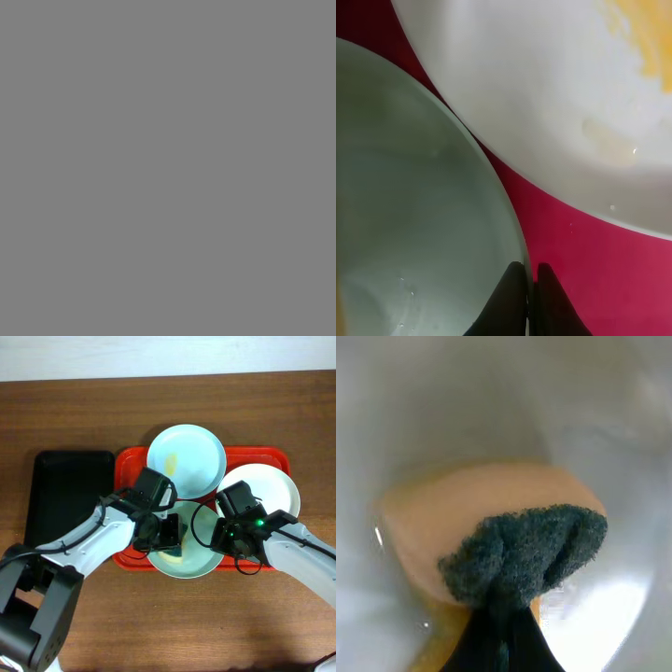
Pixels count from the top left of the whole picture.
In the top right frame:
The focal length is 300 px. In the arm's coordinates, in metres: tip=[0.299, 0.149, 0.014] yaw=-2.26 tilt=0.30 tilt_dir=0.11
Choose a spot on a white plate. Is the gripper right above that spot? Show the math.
White plate: at (607, 111)
Spot straight below the gripper: (540, 246)
Gap right in the image ≈ 0.022 m
Gap up in the image ≈ 0.050 m
Image right, in the arm's axes = (cos(yaw), sin(yaw)) = (cos(-2.26), sin(-2.26)) = (-0.636, -0.772)
Image up, in the arm's axes = (-sin(yaw), cos(yaw)) = (0.772, -0.636)
Move = gap right × image right + gap up × image up = 0.022 × (-0.636, -0.772) + 0.050 × (0.772, -0.636) = (0.025, -0.049) m
Target = tip + move = (0.299, 0.149) + (0.025, -0.049) = (0.324, 0.100) m
Length of the move = √(0.025² + (-0.049)²) = 0.055 m
Lined up (within 0.02 m)? 0.055 ≥ 0.02, so no
